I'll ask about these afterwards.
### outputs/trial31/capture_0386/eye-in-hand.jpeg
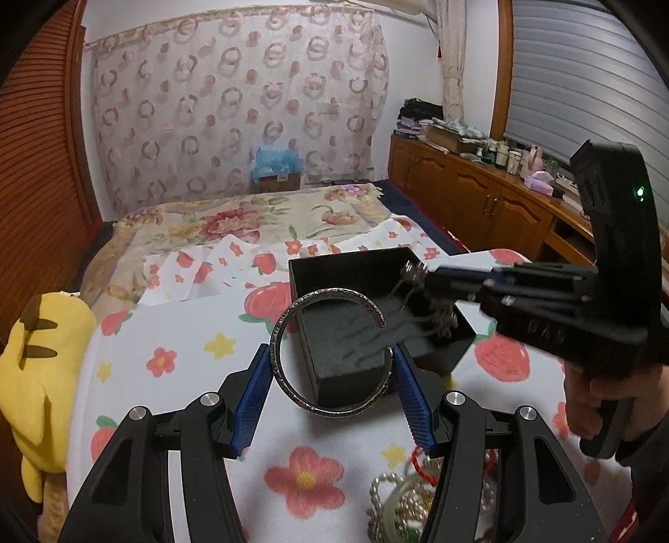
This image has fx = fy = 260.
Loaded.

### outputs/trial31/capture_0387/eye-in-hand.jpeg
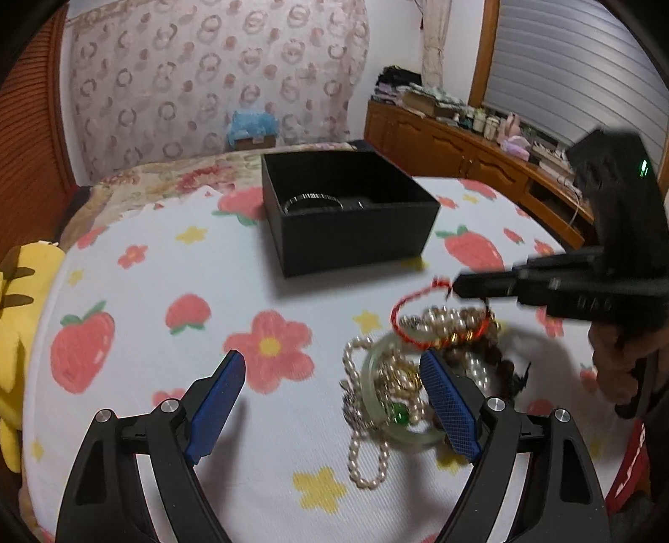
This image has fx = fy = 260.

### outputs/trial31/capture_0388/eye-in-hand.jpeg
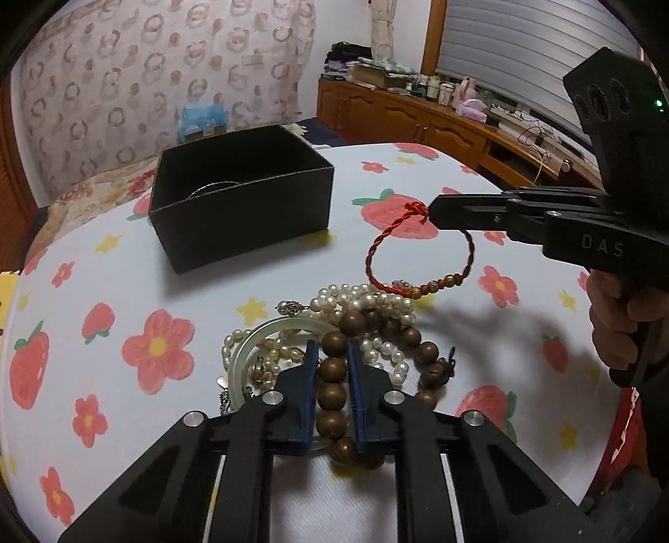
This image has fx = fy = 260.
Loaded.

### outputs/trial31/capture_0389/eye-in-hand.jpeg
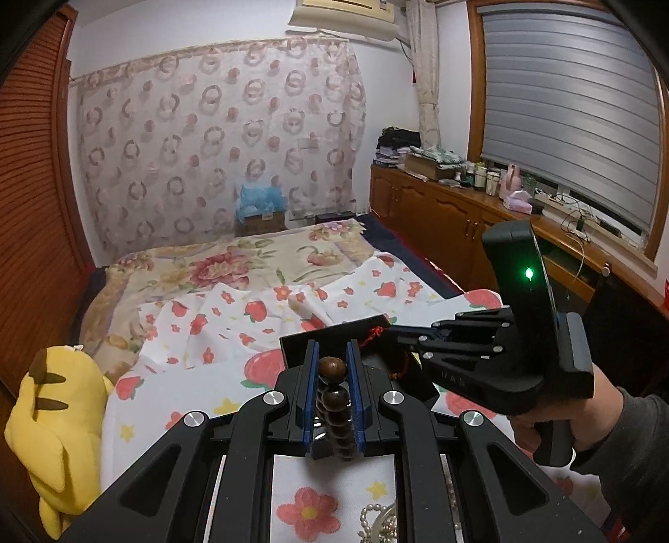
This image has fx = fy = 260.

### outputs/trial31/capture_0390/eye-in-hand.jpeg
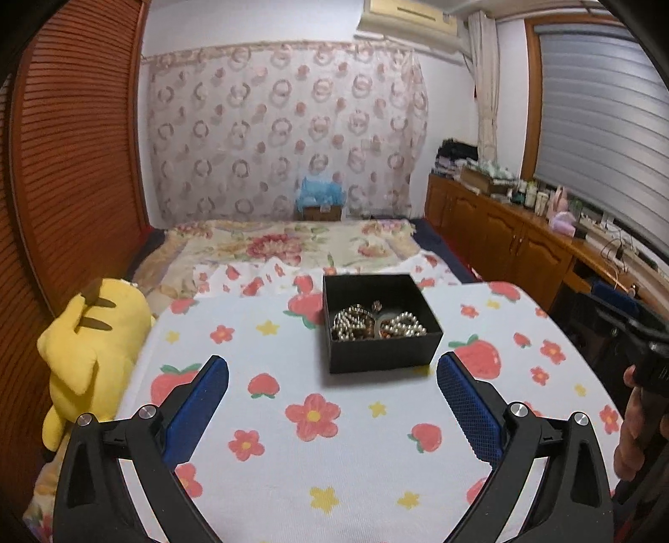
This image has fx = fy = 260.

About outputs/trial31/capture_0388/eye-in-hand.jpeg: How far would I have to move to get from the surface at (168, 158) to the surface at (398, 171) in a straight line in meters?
About 0.27 m.
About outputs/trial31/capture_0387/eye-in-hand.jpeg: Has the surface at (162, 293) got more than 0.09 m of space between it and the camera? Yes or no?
Yes.
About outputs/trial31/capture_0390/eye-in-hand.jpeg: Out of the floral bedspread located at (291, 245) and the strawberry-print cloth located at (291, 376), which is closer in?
The strawberry-print cloth.
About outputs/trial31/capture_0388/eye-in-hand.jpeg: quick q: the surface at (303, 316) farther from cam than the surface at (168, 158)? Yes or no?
No.
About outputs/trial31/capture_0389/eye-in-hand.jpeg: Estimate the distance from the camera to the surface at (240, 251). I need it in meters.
About 1.17 m.
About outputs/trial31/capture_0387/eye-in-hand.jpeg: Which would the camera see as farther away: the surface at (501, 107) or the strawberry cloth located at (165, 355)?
The surface at (501, 107).
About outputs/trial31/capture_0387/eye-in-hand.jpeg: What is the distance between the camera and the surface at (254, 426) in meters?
About 0.12 m.
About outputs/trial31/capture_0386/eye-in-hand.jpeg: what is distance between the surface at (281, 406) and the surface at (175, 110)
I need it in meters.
About 2.01 m.
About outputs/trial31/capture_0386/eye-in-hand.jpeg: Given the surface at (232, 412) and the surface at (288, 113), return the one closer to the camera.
The surface at (232, 412).
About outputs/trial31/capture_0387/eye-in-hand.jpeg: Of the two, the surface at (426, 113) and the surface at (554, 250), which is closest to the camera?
The surface at (554, 250).
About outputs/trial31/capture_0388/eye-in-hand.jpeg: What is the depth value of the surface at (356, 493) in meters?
About 0.09 m.
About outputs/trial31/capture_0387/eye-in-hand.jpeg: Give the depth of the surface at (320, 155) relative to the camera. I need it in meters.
About 0.26 m.
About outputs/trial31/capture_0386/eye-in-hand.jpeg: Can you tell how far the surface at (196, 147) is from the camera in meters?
About 1.55 m.
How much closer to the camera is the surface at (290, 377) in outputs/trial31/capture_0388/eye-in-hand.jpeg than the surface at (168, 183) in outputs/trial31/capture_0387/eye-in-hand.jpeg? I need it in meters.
0.82 m.
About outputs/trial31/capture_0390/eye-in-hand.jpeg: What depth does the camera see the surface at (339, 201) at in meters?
About 2.03 m.
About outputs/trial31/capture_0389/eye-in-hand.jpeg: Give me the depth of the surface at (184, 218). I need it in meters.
About 1.73 m.
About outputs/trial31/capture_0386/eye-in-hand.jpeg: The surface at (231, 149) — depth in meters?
About 1.68 m.
